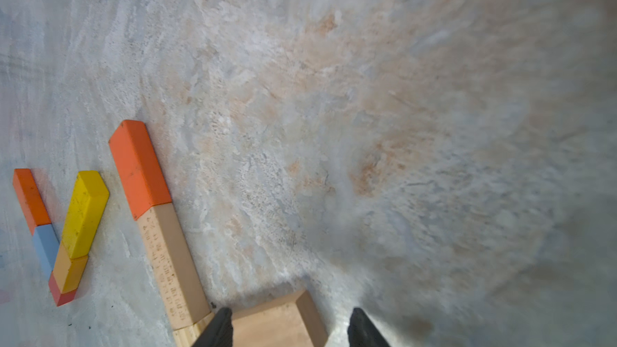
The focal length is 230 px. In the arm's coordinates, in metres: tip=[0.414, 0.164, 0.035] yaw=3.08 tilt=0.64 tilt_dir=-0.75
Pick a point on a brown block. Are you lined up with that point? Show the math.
Brown block: at (273, 332)
Where the gripper would land, going straight down: (311, 302)
Gap right in the image ≈ -0.017 m
Gap up in the image ≈ -0.017 m
Image right, in the arm's axes = (cos(yaw), sin(yaw)) = (cos(3.08), sin(3.08)) = (-0.998, 0.062)
Image up, in the arm's axes = (-sin(yaw), cos(yaw)) = (-0.062, -0.998)
Move = gap right · image right + gap up · image up = -0.017 · (-0.998, 0.062) + (-0.017) · (-0.062, -0.998) = (0.018, 0.016) m
Goal = tip + move = (0.414, 0.164) + (0.018, 0.016) = (0.432, 0.180) m
Distance to move = √(0.018² + 0.016²) = 0.024 m
Lined up (within 0.02 m)? 0.024 ≥ 0.02, so no
